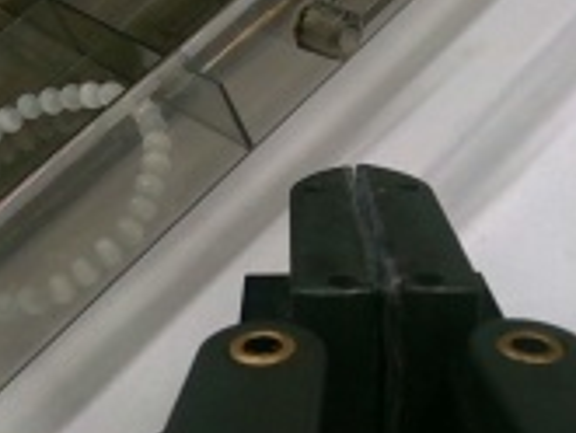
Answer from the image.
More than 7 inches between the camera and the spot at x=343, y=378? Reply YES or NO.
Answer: NO
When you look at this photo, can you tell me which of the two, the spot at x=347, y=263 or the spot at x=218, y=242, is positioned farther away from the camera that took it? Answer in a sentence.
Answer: Of the spot at x=347, y=263 and the spot at x=218, y=242, the camera is farther from the spot at x=218, y=242.
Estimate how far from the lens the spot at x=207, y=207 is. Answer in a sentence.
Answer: The distance from the camera to the spot at x=207, y=207 is 7.8 inches.
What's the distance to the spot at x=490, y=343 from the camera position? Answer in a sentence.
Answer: From the viewpoint of this photo, the spot at x=490, y=343 is 3.1 inches away.
